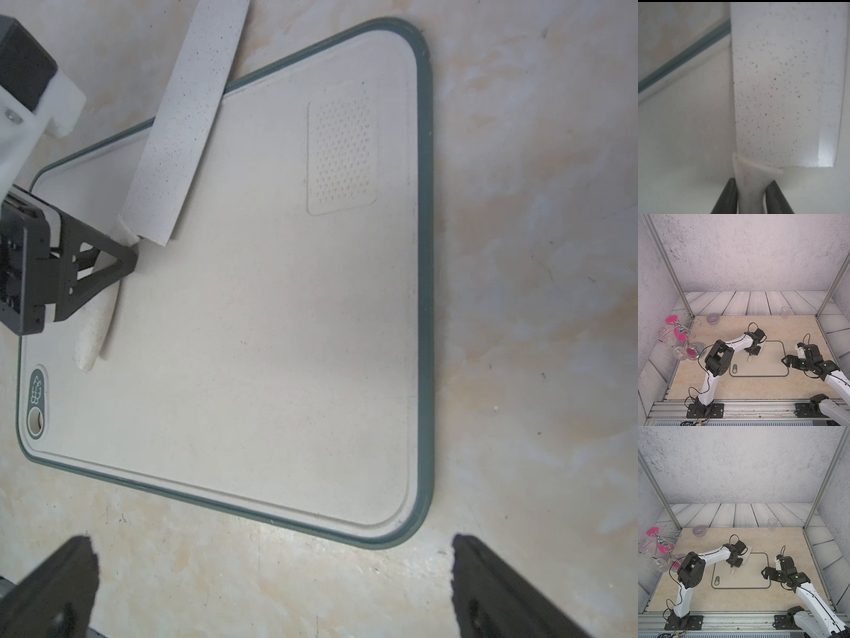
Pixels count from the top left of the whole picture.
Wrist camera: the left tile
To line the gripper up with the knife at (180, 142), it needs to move 79 millimeters left.
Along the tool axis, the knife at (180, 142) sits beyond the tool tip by 249 millimeters.
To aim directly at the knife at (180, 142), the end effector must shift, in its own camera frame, up.
